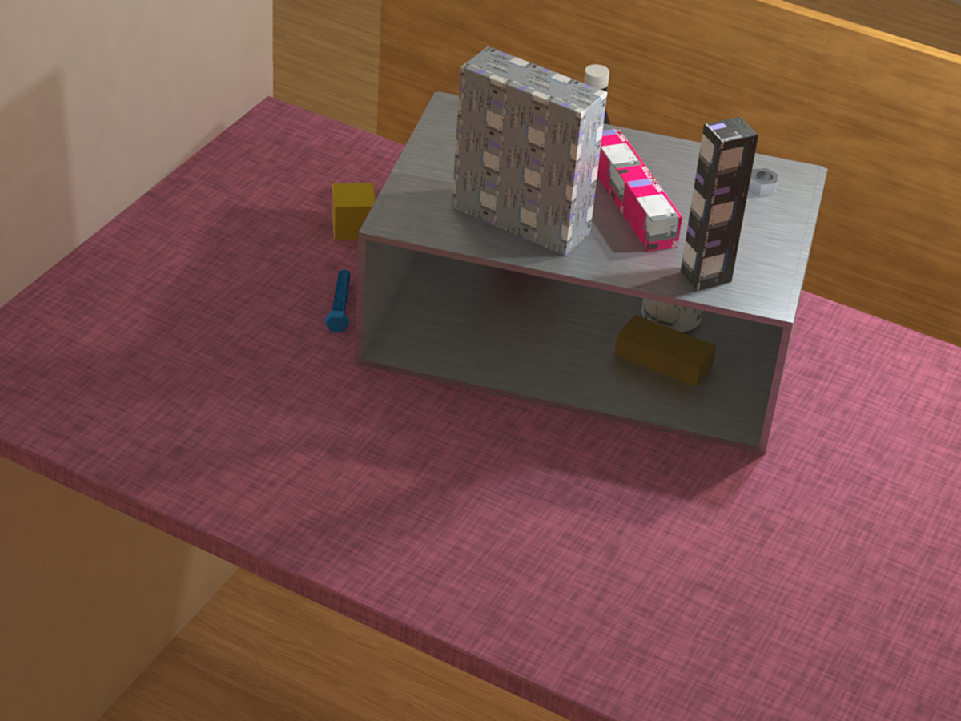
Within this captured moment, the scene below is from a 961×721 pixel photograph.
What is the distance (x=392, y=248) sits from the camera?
2323 millimetres

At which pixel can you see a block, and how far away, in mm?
(665, 350), 2295 mm

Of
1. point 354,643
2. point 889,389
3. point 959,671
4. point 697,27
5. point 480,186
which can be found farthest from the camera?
point 354,643

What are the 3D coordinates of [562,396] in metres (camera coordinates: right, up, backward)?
(0.096, -0.042, -2.264)

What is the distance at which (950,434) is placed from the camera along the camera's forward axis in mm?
2269

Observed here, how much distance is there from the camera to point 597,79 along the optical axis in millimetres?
2394

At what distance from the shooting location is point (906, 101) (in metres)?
2.64

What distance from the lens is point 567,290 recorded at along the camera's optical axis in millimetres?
2421

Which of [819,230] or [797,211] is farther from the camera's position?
[819,230]

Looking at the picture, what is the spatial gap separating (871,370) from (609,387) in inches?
12.97

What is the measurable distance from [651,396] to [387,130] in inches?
39.91

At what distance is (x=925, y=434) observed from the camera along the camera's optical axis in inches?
89.22

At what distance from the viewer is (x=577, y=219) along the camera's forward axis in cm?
215.6

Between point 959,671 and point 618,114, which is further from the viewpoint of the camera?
point 618,114

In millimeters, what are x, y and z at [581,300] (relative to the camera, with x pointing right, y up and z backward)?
(126, 75, -2408)

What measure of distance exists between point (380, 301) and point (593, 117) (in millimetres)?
392

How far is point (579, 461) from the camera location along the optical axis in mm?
2193

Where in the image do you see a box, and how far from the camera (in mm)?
[718, 202], 2062 mm

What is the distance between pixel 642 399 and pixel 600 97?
385 millimetres
